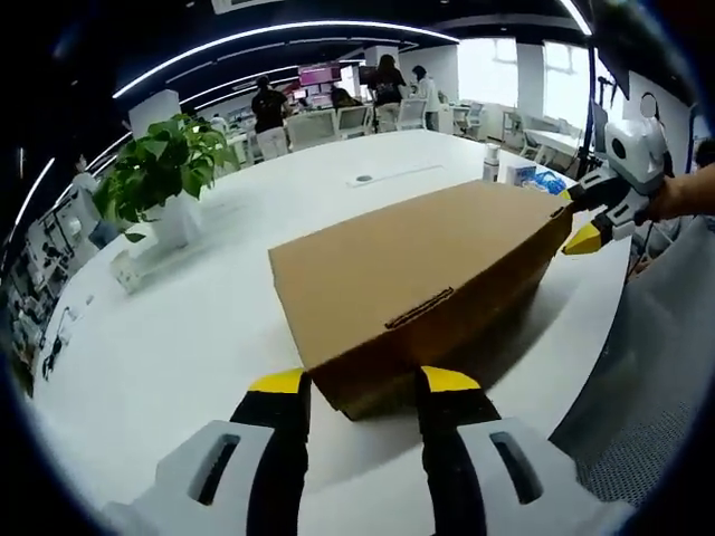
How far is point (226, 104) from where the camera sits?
4336 millimetres

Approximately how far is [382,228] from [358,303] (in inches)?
3.62

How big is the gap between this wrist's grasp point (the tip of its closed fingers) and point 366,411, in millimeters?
93

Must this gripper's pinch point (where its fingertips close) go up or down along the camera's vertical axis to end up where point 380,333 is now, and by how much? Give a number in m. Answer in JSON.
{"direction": "up", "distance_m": 0.021}

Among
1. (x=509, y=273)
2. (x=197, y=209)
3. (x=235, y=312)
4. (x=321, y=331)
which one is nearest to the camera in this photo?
(x=321, y=331)

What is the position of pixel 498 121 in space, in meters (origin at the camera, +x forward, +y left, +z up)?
(3.682, -2.806, 3.021)

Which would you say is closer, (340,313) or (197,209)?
(340,313)

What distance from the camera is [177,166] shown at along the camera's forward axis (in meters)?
0.308

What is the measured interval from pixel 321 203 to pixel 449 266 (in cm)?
40.7

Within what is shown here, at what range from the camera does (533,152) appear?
1747mm

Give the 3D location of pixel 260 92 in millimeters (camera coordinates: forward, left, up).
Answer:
(2002, 1217, 2018)

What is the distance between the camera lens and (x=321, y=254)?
0.579 ft

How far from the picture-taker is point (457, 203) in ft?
0.722

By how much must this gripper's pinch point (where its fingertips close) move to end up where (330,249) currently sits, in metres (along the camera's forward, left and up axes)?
(0.055, 0.024, 0.062)

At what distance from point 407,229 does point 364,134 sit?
2911mm

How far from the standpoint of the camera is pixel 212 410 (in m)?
0.173

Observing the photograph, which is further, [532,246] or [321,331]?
[532,246]

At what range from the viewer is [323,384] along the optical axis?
0.307 feet

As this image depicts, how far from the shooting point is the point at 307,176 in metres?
0.646

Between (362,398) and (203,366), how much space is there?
8.83 inches

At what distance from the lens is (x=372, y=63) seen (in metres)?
4.571

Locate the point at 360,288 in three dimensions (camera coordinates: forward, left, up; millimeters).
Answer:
(129, 3, -13)

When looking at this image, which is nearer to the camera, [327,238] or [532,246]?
[532,246]

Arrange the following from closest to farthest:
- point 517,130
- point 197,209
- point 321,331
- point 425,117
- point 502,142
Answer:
point 321,331 → point 197,209 → point 425,117 → point 517,130 → point 502,142

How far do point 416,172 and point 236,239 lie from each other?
1.535 ft

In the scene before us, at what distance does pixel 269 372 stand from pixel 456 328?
189mm

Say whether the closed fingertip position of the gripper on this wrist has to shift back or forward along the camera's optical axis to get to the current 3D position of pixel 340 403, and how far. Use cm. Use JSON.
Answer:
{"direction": "back", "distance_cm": 2.1}
